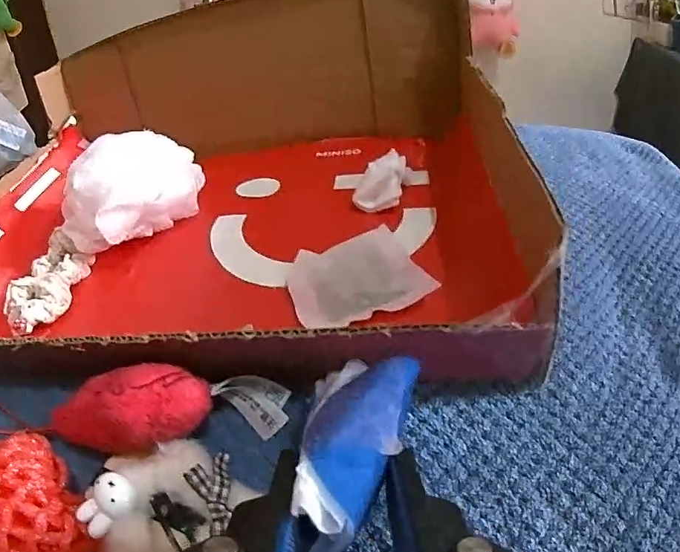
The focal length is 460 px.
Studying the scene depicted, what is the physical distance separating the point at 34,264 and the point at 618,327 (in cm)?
34.1

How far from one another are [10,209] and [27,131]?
3.507 feet

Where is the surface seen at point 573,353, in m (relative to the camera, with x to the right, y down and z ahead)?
(0.100, 0.030, 0.174)

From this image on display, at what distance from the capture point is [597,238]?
0.238 m

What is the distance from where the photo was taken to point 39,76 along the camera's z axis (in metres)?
0.319

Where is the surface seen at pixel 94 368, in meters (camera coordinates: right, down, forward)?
(-0.104, 0.036, 0.170)

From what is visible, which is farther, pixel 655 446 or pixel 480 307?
pixel 480 307

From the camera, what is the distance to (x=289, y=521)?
0.081 meters

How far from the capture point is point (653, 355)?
16.9 cm

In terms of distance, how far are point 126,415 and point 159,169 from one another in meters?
0.167

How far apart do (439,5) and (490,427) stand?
0.298 meters

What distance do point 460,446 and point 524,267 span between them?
0.245 ft

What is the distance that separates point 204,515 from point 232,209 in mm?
216

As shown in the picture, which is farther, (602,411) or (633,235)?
(633,235)

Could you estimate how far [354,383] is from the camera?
0.448ft

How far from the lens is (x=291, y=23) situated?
12.48 inches

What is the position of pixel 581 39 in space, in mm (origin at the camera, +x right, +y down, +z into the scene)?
(656, -688, 1020)

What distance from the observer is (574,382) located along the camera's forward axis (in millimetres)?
162

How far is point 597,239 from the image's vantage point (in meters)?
0.237

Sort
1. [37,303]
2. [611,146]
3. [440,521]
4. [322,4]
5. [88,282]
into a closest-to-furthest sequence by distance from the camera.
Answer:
[440,521], [37,303], [88,282], [322,4], [611,146]

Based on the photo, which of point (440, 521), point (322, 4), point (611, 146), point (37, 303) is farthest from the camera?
point (611, 146)

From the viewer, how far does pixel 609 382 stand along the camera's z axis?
160 mm

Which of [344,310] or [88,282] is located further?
[88,282]
